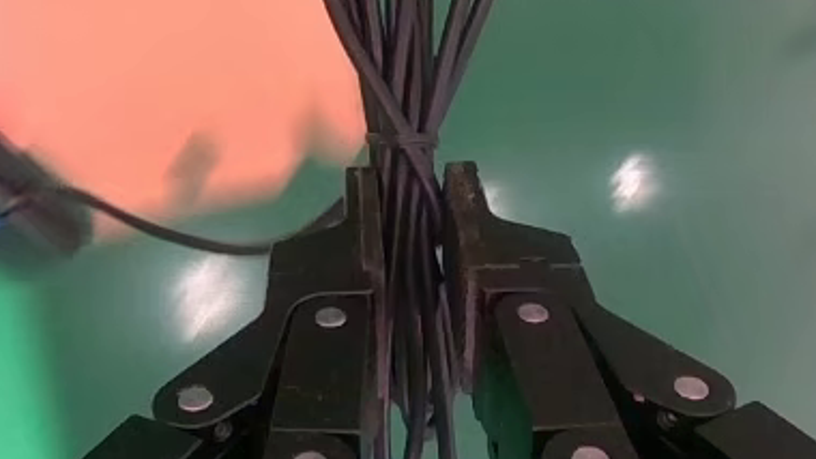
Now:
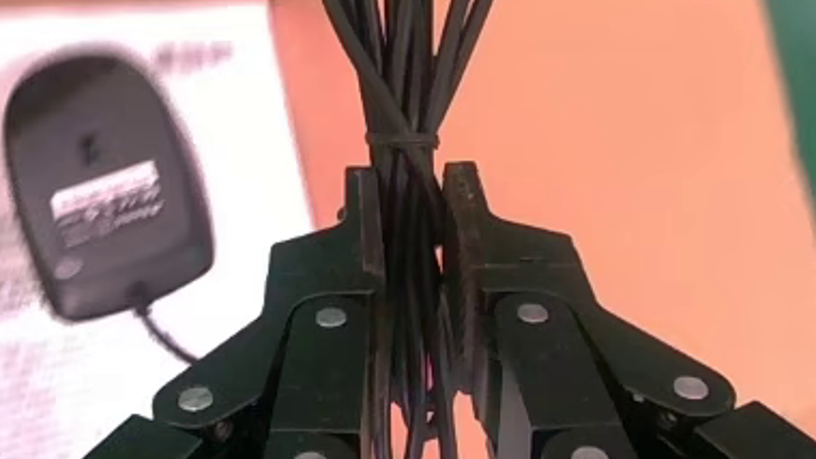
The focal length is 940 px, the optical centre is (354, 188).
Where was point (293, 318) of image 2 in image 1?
on the gripper
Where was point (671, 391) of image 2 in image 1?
on the gripper
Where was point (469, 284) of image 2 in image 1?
on the gripper
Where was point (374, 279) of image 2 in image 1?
on the gripper
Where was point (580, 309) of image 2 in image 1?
on the gripper
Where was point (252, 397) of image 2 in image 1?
on the gripper
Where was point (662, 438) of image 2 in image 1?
on the gripper
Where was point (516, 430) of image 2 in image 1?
on the gripper
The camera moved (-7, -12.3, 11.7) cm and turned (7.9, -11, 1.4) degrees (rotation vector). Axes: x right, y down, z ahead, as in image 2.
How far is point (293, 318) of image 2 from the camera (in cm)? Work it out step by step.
In image 1: it moves with the camera, so can't triangulate
Depth ≈ 11.6 cm
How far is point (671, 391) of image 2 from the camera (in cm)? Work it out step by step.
In image 1: it moves with the camera, so can't triangulate
Depth ≈ 10.1 cm
